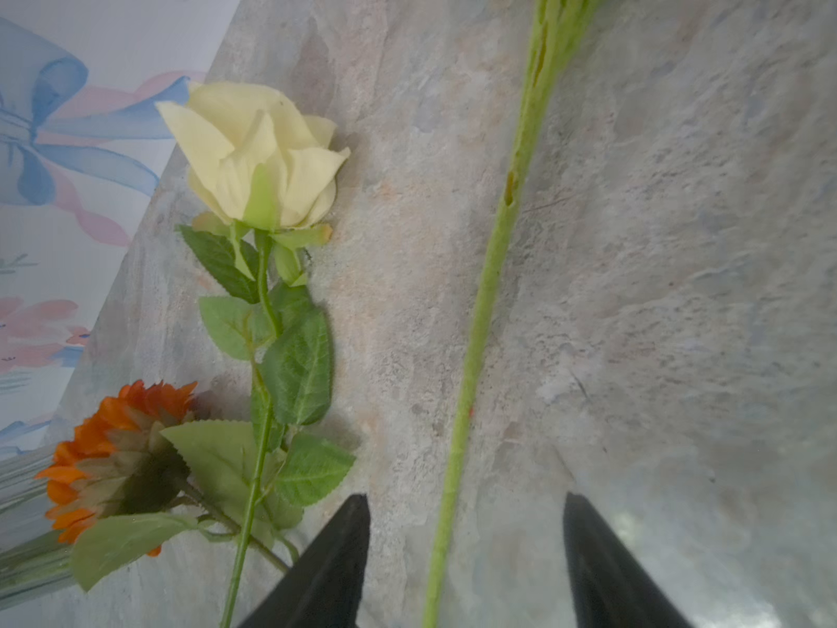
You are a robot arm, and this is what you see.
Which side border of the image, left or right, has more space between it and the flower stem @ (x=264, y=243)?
Right

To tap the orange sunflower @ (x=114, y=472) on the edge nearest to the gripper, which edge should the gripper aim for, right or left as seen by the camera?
Right

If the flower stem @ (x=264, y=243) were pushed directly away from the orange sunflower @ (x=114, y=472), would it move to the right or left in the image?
Right

